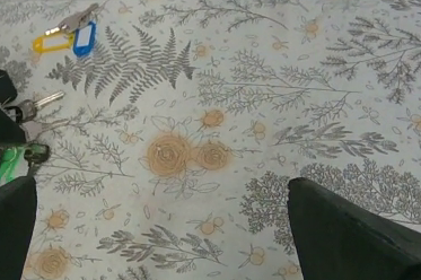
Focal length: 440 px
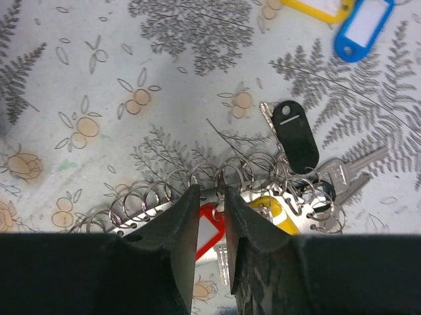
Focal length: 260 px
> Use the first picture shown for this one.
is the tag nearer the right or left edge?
Left.
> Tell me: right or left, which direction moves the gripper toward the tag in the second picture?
Right.
